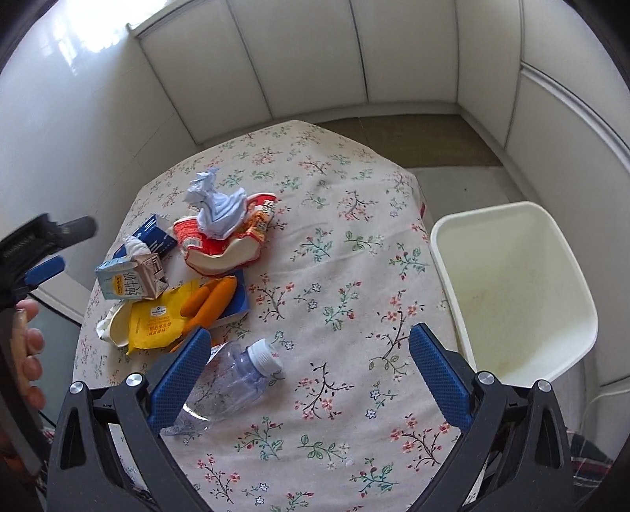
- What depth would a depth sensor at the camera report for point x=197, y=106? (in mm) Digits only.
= 797
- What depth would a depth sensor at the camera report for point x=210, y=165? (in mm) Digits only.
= 427
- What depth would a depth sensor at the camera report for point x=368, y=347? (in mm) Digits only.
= 205
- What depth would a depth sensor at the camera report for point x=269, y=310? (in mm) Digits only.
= 249
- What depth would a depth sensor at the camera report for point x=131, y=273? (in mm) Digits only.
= 244
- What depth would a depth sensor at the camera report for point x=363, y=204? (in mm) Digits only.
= 294
